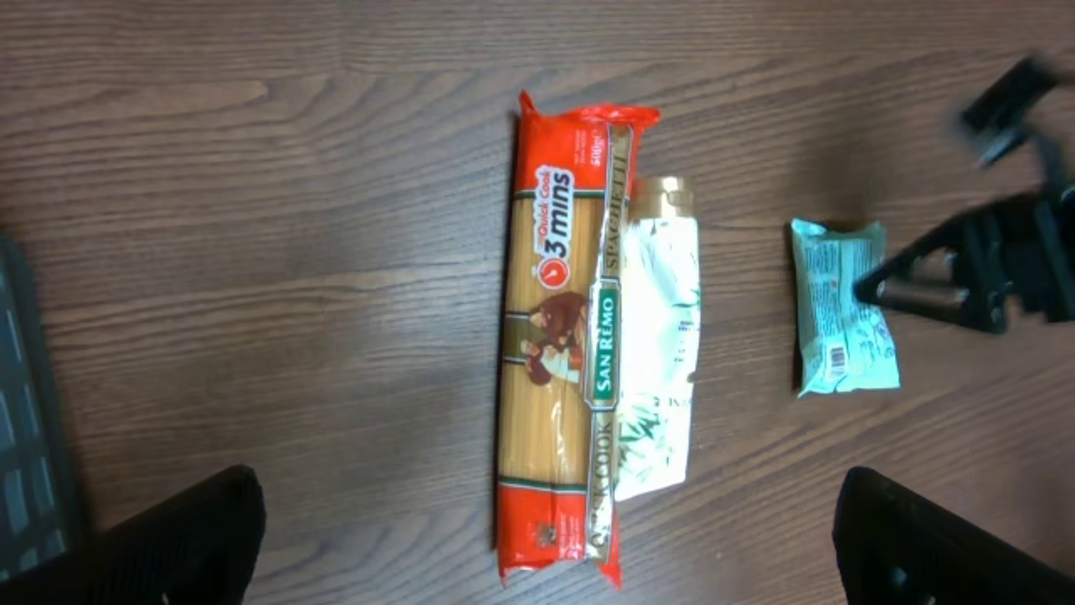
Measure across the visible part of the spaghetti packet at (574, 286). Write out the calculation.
True span ≈ 28.5 cm
Opposite edges: (552, 561), (589, 106)
Apparent span = √((589 − 552)² + (561 − 106)²) = 457 px
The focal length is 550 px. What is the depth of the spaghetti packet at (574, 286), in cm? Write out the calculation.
Distance from the camera = focal length × true span ÷ apparent span = 550 × 28.5 ÷ 457 = 34.3 cm
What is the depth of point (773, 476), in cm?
41.6
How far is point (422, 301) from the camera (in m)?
0.35
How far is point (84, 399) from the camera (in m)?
0.31
